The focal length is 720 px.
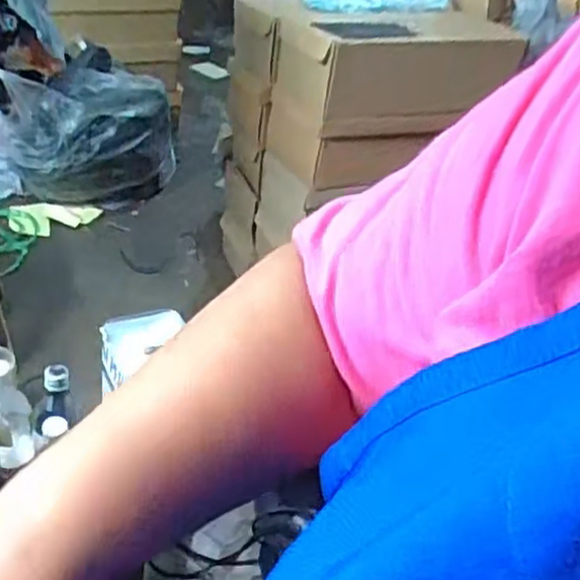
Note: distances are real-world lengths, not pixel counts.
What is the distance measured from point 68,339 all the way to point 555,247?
3.536 feet

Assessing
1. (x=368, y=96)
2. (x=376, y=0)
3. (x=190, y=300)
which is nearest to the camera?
(x=368, y=96)

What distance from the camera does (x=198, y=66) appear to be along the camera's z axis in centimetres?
247.8

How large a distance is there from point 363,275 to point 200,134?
1.627 m

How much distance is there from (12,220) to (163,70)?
63.5 cm

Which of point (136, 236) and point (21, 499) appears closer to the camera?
point (21, 499)

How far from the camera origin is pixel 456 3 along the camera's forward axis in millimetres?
1270

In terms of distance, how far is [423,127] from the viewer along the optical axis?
1156 millimetres

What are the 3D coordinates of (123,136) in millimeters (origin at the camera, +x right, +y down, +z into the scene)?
(-366, -333, 1570)

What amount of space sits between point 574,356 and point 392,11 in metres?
1.148

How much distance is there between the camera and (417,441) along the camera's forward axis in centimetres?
21.6

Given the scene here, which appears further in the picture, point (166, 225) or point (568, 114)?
point (166, 225)

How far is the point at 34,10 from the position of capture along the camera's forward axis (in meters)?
0.853

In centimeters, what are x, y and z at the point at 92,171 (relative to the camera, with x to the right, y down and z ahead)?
(-43.7, -26.0, 156.7)

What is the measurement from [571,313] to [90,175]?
149.5 cm

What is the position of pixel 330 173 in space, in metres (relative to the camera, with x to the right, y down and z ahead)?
(0.053, -0.169, 1.117)

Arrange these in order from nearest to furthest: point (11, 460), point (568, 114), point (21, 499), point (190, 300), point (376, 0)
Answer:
point (568, 114) < point (21, 499) < point (11, 460) < point (376, 0) < point (190, 300)

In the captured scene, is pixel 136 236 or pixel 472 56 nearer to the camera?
pixel 472 56

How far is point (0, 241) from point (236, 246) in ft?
1.594

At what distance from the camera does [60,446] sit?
0.904ft

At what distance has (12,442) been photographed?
0.903 m

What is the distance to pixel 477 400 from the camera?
0.204 meters

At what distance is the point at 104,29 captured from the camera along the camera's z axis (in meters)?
1.793
